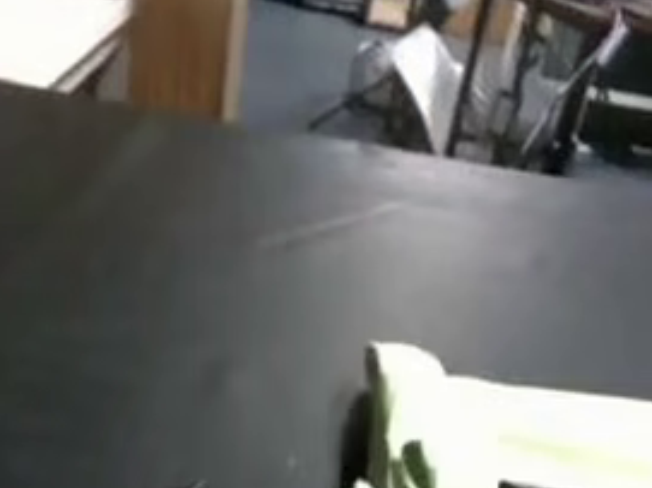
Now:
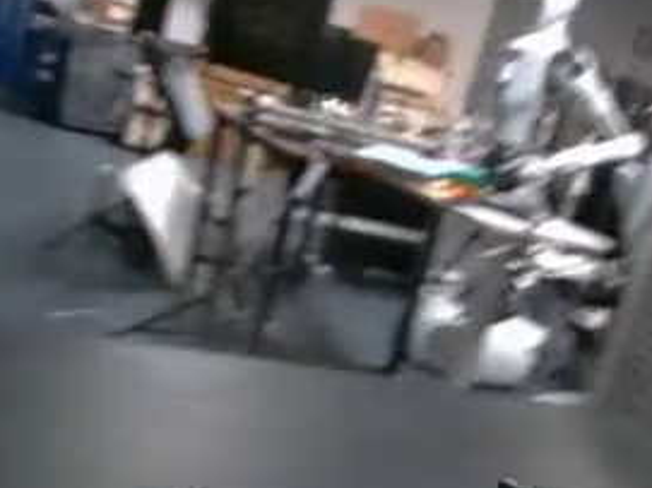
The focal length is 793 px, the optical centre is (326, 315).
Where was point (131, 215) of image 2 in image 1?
[397, 92]
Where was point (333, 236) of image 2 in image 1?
[599, 114]
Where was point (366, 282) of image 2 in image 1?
[637, 161]
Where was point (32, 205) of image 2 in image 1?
[293, 86]
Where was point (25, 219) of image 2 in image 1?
[289, 100]
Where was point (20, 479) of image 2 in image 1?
[627, 305]
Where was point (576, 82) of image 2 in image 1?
out of view
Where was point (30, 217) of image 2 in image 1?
[293, 98]
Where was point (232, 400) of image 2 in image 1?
out of view
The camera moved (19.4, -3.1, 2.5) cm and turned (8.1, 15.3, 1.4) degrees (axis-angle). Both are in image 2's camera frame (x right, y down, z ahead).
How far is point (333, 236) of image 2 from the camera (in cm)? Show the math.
Match in image 1: (599, 114)
Lens distortion: small
With the camera's turn undone = (599, 114) rotated by (-8.1, -15.3, -1.4) degrees = (370, 234)
Shift in x = 370 - 333 = 37 px
Pixels from centre = 370 - 326 = 44 px
Depth = (focal length * move right - pixels from centre * move ahead) / shift = (793 * 19.4 - 44 * 2.5) / 37 = (15384.2 - 110) / 37 = 15274.2 / 37 = 412.8 cm
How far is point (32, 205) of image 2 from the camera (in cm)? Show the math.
Match in image 1: (293, 86)
Lens distortion: small
With the camera's turn undone = (293, 86) rotated by (-8.1, -15.3, -1.4) degrees = (73, 200)
Shift in x = 73 - 32 = 41 px
Pixels from centre = 73 - 326 = -253 px
Depth = (focal length * move right - pixels from centre * move ahead) / shift = (793 * 19.4 - (-253) * 2.5) / 41 = (15384.2 - (-632.5)) / 41 = 16016.7 / 41 = 390.7 cm
